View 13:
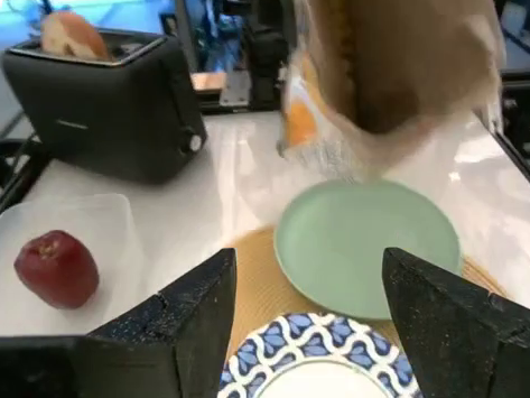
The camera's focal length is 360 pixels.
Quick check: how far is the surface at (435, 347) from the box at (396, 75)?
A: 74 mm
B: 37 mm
A
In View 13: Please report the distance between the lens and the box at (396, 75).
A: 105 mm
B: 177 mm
A
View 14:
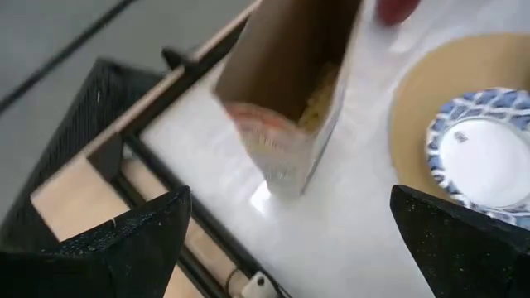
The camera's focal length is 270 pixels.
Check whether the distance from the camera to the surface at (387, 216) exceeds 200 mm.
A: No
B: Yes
B
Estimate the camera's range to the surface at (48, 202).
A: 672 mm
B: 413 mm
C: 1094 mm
B
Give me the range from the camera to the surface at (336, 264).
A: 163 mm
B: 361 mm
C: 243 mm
B
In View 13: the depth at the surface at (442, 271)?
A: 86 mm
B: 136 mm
A
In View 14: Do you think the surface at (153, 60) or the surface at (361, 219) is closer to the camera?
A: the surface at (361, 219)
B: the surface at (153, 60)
A
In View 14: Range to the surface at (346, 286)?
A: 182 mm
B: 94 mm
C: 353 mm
C
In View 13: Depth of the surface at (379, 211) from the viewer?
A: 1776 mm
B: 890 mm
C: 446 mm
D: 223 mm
C
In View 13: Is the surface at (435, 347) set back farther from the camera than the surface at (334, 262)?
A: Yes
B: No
B
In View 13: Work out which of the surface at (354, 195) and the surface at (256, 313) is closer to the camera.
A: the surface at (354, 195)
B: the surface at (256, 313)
B
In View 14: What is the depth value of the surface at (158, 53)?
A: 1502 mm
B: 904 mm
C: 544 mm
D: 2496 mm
A
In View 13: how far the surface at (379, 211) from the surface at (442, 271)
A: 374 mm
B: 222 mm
A
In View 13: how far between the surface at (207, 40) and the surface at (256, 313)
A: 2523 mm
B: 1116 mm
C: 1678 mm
A
